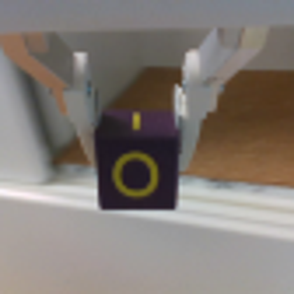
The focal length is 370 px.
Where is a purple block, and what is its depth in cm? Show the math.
Pixel: (138, 169)
Opposite edges: (99, 161), (176, 161)
Size in pixels = 176 - 99 = 77 px
Real size: about 3.5 cm
Depth = focal length * real size / size in pixels = 370 * 3.5 / 77 = 16.8 cm
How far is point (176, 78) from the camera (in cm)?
50.6
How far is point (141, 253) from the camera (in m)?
0.303
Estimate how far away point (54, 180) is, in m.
0.329
